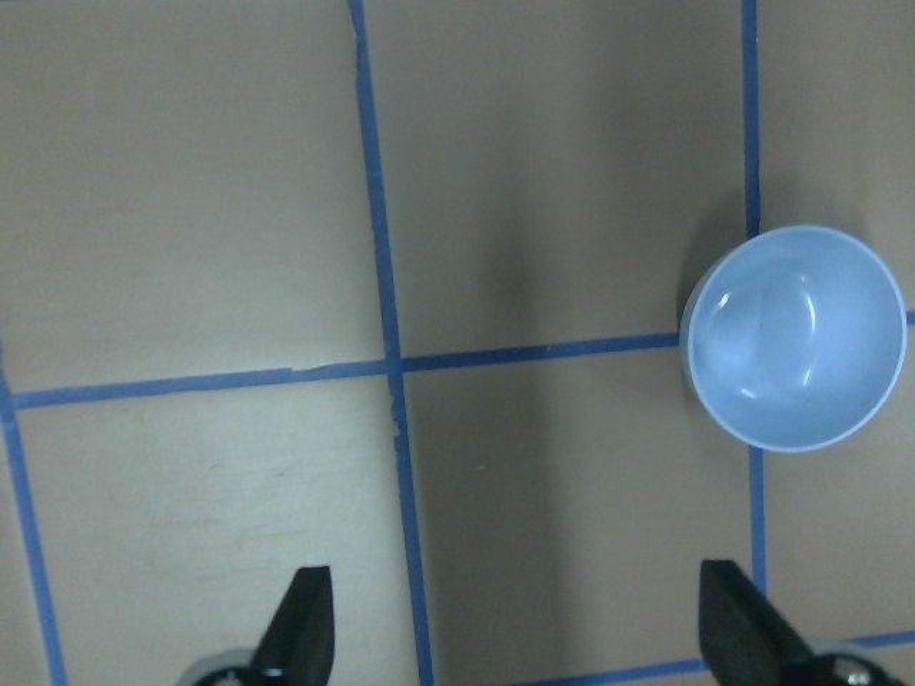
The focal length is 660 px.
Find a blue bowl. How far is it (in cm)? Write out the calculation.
Pixel: (792, 327)
Endpoints: (746, 244), (848, 435)
Size in the image = √((848 - 746)² + (435 - 244)²) = 217 px
True size ≈ 13.7 cm
Distance = focal length · true size / size in the image = 660 · 13.7 / 217 = 41.7 cm
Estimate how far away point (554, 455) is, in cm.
46.4
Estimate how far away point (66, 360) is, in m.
0.428
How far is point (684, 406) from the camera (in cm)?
46.8
